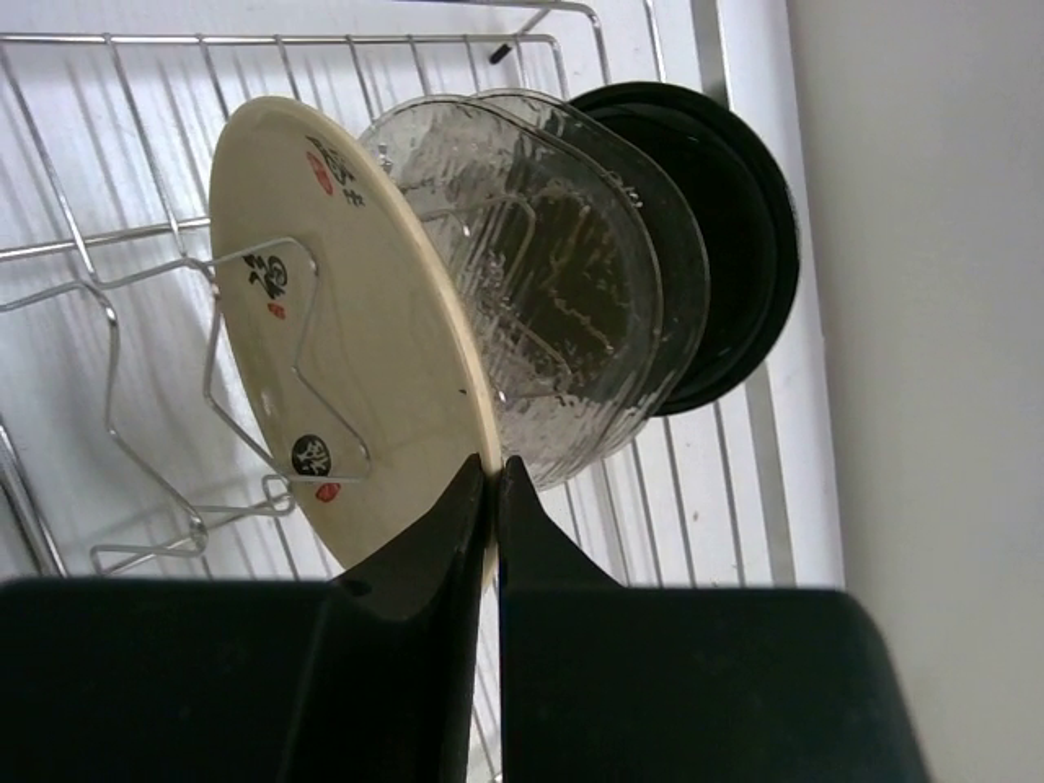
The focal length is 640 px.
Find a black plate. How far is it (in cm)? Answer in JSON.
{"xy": [715, 159], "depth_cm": 26.1}
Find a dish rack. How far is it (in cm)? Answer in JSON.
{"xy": [115, 115], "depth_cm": 23.5}
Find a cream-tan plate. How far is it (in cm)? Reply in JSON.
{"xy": [349, 333], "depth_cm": 17.9}
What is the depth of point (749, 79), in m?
0.489
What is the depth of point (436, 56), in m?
0.319
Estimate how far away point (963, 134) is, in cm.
46.3
